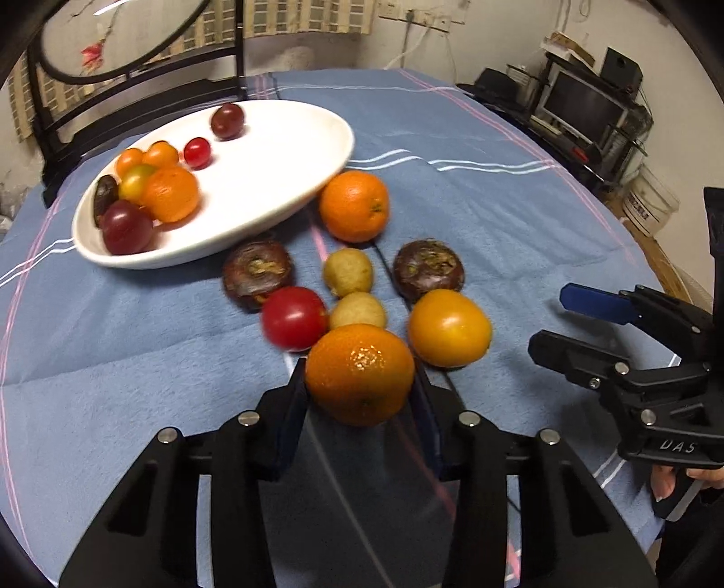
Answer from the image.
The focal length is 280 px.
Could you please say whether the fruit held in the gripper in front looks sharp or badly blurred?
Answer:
The fruit held in the gripper looks reasonably sharp, with its surface clearly visible.
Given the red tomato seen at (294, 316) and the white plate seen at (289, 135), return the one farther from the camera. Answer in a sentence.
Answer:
Between the red tomato seen at (294, 316) and the white plate seen at (289, 135), the one lying at greater depth is the white plate.
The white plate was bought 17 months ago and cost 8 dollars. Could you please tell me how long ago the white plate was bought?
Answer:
17 months ago
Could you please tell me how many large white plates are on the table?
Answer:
There is one large white plate on the table.
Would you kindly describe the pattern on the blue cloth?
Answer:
The blue cloth has thin white and pink stripes running across it.
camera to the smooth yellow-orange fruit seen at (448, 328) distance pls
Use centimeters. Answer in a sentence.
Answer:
The z-distance from the camera to the smooth yellow-orange fruit seen at (448, 328) is 11.3cm.
